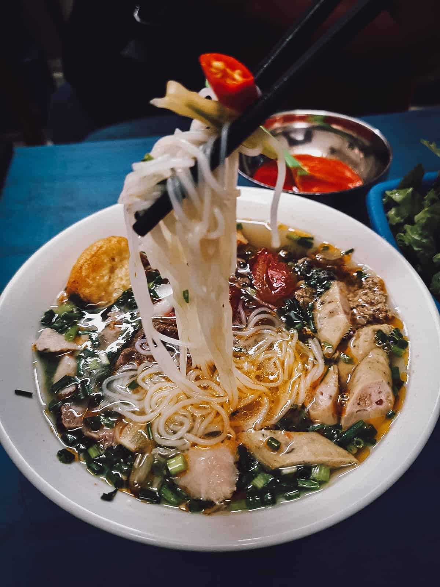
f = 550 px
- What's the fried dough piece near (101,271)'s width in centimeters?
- 3.9 centimetres
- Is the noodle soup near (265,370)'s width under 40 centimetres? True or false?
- true
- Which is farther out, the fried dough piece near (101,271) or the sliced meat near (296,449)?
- the fried dough piece
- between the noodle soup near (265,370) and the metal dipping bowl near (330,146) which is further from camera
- the metal dipping bowl
